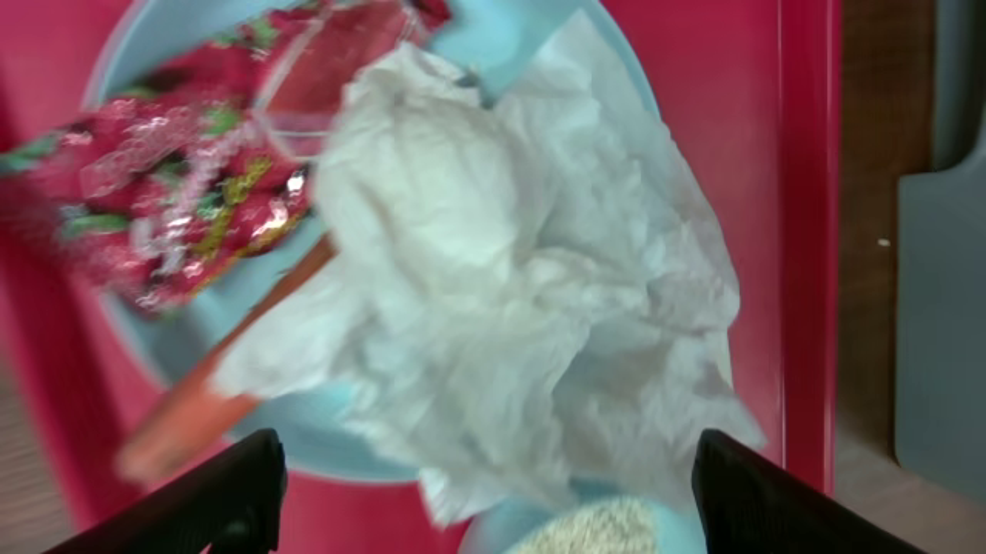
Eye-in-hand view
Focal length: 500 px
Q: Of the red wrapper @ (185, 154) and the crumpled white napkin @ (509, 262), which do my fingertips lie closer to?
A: Of the two candidates, the red wrapper @ (185, 154) and the crumpled white napkin @ (509, 262), the one nearest the TCP is the crumpled white napkin.
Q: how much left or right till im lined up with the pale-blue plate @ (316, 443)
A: The left/right displacement of the pale-blue plate @ (316, 443) relative to the tool tip is 6 cm to the left.
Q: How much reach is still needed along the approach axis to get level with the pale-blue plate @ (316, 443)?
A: Looking down the gripper's axis, the fingertips are behind the pale-blue plate @ (316, 443) by 6 cm.
